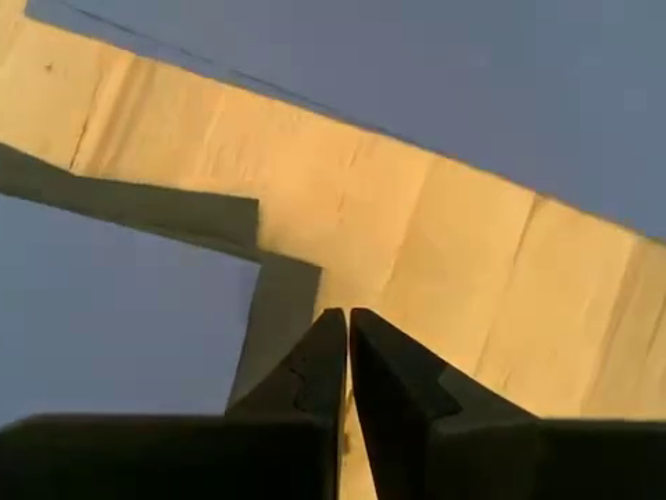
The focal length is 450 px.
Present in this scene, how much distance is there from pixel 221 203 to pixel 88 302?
2.63 inches

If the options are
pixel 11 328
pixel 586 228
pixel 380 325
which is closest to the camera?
pixel 380 325

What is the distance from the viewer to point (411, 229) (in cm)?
19.3

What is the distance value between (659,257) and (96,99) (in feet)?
0.819

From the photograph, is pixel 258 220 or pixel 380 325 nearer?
pixel 380 325

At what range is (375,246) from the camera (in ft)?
0.626

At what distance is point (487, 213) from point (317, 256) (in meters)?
0.076

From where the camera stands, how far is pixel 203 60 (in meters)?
0.186

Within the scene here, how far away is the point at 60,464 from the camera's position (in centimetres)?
3.3

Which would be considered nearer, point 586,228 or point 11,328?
point 11,328

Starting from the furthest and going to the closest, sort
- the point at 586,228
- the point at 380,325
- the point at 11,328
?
1. the point at 586,228
2. the point at 11,328
3. the point at 380,325

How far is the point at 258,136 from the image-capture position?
0.614ft

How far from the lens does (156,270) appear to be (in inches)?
6.98

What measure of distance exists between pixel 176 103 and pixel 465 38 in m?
0.128

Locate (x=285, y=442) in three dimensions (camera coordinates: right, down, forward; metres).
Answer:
(-0.004, 0.015, 0.034)

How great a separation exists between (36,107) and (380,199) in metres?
0.148

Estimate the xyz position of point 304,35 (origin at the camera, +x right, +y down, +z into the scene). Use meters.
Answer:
(-0.012, -0.091, 0.192)

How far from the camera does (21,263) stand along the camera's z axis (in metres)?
0.170

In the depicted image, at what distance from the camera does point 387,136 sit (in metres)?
0.195

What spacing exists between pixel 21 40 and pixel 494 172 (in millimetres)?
207

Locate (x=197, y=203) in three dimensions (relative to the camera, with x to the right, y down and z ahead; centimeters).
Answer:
(-5.6, -1.9, 18.1)

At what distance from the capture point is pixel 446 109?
0.648 ft
